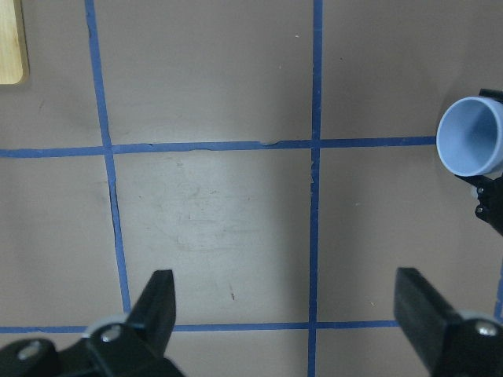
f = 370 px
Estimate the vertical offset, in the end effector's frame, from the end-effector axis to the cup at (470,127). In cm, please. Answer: The TCP, moving up or down in the gripper's own frame to center on the cup at (470,127), needs to go 5.3 centimeters up.
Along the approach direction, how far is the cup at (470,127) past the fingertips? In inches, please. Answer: The cup at (470,127) lies ahead of the gripper tips, along the gripper axis, by 9.9 inches.
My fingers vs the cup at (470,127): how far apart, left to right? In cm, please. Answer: Relative to the jaws, the side-to-side position of the cup at (470,127) is 20.9 centimeters right.
